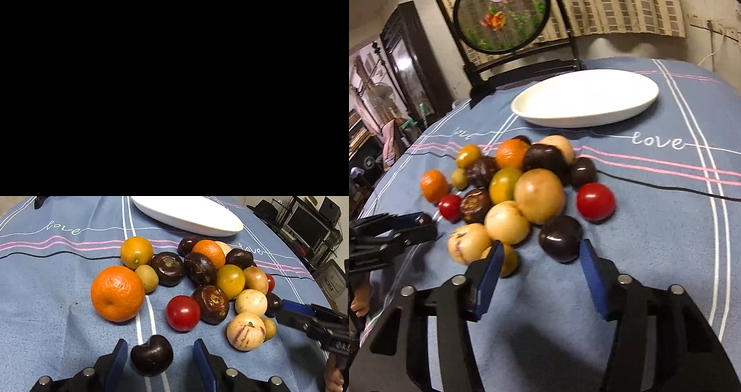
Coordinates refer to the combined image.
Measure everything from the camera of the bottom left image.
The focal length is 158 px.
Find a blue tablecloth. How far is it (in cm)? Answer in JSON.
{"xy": [32, 318], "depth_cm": 11.3}
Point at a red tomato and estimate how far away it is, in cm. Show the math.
Location: (183, 313)
Edges: (183, 295), (183, 332)
Size in the image = 332 - 295 = 37 px
Real size ≈ 3.3 cm
Distance = focal length · real size / size in the image = 158 · 3.3 / 37 = 14.1 cm
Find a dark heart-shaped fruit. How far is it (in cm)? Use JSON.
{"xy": [151, 358], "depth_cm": 10.4}
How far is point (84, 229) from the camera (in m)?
0.21
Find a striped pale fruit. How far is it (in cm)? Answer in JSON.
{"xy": [246, 335], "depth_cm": 12.5}
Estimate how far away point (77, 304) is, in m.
0.14
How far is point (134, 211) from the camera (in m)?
0.28
